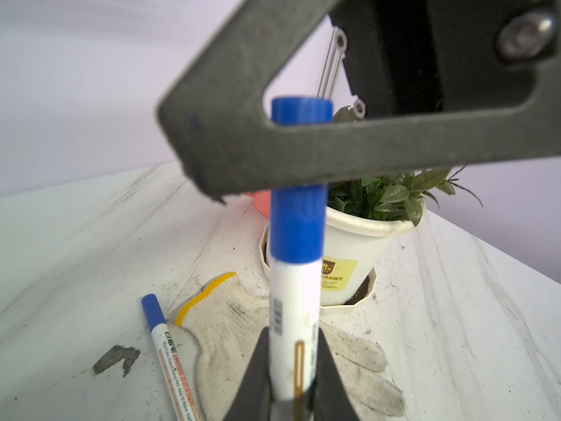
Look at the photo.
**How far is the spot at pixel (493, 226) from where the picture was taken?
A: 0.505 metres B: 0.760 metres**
A

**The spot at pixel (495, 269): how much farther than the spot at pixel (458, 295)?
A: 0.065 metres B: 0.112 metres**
A

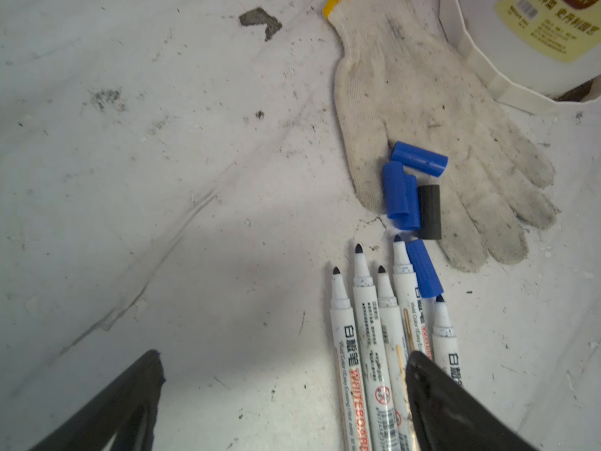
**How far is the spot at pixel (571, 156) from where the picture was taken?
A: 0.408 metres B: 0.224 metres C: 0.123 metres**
B

